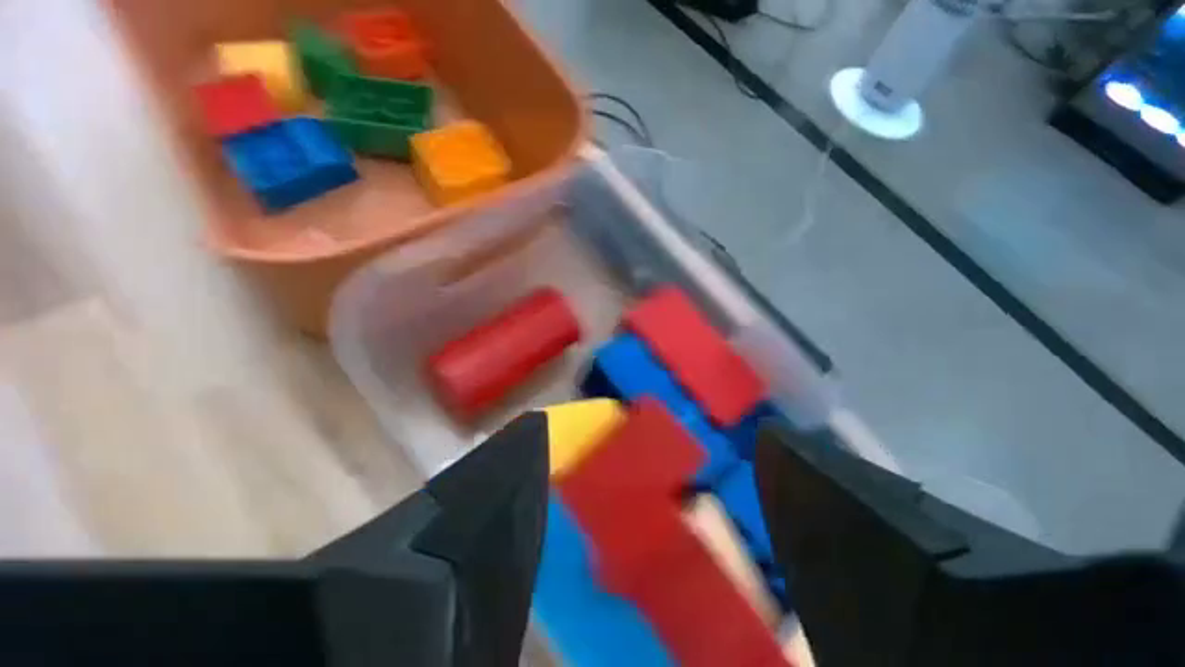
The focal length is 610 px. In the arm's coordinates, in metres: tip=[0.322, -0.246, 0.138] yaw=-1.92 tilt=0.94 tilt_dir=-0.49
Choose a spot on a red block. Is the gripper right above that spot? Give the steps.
Red block: pixel (637, 486)
Going straight down, the gripper lands at: (577, 546)
Offset right in the image ≈ 0.018 m
Offset up in the image ≈ 0.019 m
Image right, in the arm's axes = (cos(yaw), sin(yaw)) = (cos(-1.92), sin(-1.92)) = (-0.342, -0.940)
Image up, in the arm's axes = (-sin(yaw), cos(yaw)) = (0.940, -0.342)
Move = offset right * image right + offset up * image up = 0.018 * (-0.342, -0.940) + 0.019 * (0.940, -0.342) = (0.012, -0.023) m
New position = tip + move = (0.322, -0.246) + (0.012, -0.023) = (0.334, -0.269) m
Length of the move = sqrt(0.012^2 + (-0.023)^2) = 0.026 m
Lined up (within 0.02 m)? 0.026 >= 0.02, so no
